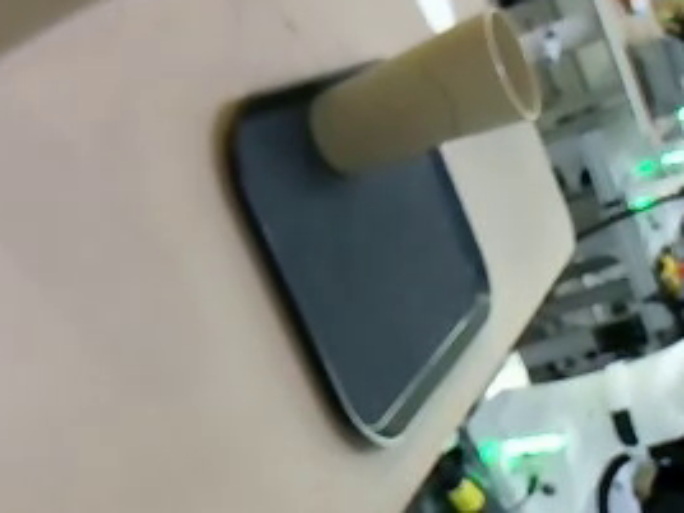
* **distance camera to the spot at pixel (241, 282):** 22.6 inches
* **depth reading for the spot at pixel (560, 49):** 94.9 inches
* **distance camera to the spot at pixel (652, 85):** 92.9 inches
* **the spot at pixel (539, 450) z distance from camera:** 44.1 inches
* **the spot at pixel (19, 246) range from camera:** 16.9 inches
